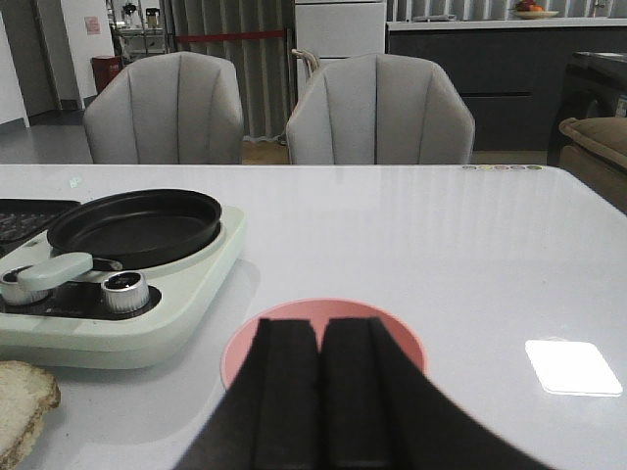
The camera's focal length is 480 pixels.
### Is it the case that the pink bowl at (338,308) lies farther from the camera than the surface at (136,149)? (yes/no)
No

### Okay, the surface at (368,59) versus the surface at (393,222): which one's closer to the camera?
surface at (393,222)

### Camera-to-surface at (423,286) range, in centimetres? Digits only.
51.1

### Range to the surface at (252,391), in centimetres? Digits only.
8.6

